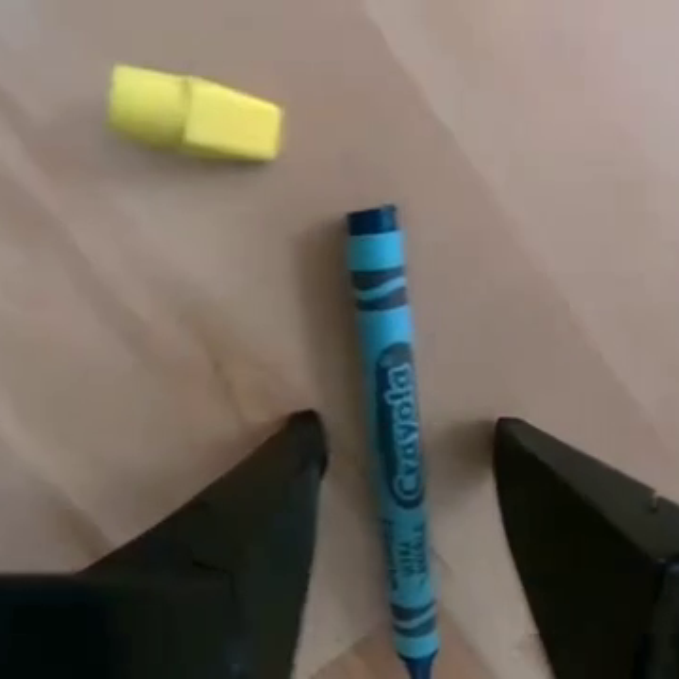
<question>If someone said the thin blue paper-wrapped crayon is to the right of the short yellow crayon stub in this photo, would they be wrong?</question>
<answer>no</answer>
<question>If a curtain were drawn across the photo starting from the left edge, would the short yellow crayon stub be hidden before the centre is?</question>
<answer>yes</answer>
